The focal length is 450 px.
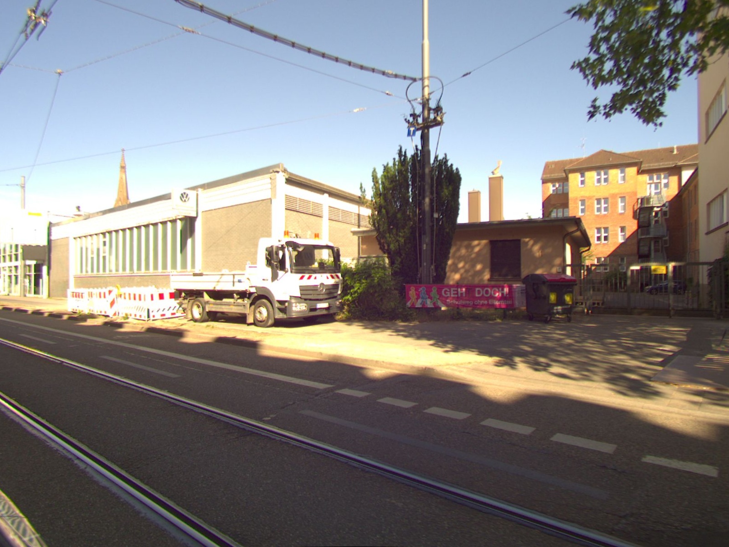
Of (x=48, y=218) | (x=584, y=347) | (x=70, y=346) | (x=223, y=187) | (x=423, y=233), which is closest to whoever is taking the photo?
(x=584, y=347)

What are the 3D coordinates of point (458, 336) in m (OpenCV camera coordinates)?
(2.37, 1.54, 11.57)

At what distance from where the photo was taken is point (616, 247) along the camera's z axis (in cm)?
6716

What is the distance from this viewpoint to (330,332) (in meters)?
12.9

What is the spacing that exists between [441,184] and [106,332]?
1182 centimetres

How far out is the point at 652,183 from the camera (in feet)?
230

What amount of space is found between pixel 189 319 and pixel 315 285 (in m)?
5.43

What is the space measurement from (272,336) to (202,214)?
12.0 metres

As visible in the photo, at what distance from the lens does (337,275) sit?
46.4 feet

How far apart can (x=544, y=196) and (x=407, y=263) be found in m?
69.5

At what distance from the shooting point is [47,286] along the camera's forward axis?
36.8 m

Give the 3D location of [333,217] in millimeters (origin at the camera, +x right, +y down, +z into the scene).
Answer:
(-1496, -2635, 21805)

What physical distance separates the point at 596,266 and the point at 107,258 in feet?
92.2

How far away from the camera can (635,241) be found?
2601 inches

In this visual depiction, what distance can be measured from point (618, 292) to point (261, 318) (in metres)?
12.1

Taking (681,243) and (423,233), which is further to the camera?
(681,243)

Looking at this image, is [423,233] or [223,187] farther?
[223,187]

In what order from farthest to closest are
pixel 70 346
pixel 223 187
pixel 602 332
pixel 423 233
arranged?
pixel 223 187 → pixel 423 233 → pixel 602 332 → pixel 70 346

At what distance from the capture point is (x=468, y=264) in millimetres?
18271

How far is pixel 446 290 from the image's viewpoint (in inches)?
556

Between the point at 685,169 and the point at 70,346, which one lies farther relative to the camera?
the point at 685,169

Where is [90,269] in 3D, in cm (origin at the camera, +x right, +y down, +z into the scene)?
(-1908, -30, 3121)

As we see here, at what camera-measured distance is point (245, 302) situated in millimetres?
13832
